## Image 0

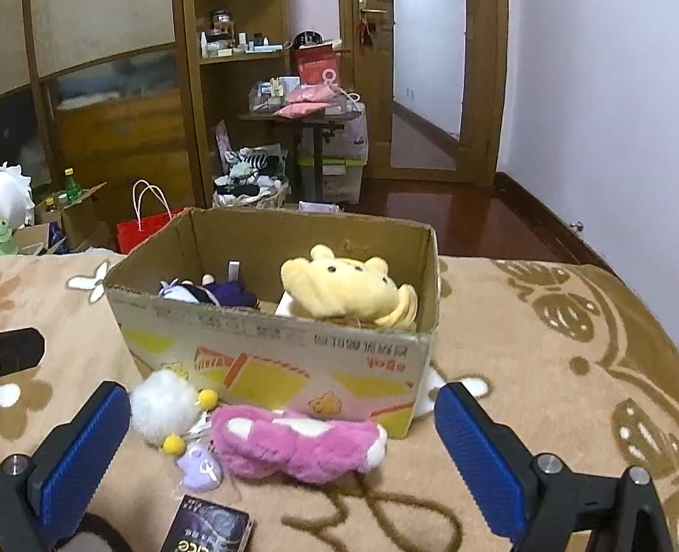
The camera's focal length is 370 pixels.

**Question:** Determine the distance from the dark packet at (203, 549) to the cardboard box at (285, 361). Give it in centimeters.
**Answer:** 13.5 cm

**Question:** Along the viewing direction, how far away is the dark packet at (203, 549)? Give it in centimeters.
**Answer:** 16.7 cm

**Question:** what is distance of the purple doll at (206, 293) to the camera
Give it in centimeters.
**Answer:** 33.2 cm

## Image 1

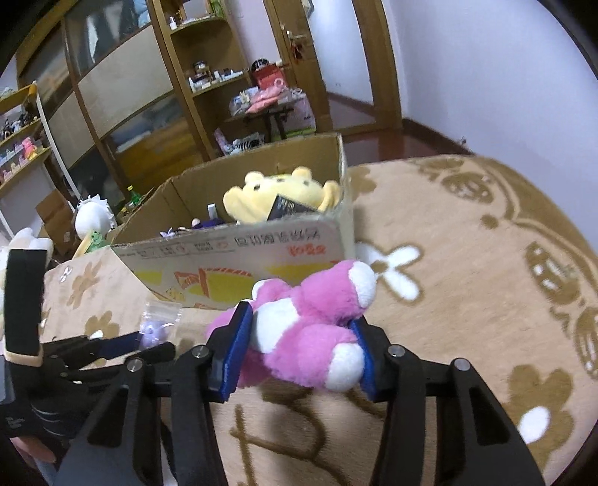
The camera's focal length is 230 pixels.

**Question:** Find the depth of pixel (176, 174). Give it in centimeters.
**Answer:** 129.3 cm

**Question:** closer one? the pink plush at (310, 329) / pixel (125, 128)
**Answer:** The pink plush at (310, 329)

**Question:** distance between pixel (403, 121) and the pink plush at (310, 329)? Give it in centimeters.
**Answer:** 223.6 cm

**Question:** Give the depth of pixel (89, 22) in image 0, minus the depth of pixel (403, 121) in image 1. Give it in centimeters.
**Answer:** -82.3 cm

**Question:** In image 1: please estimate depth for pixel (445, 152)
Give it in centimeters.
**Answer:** 131.6 cm

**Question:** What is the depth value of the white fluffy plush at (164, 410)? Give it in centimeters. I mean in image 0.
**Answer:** 23.8 cm

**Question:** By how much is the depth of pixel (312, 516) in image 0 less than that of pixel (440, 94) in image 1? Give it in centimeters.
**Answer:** 87.3 cm

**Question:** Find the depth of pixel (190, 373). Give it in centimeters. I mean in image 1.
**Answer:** 6.3 cm

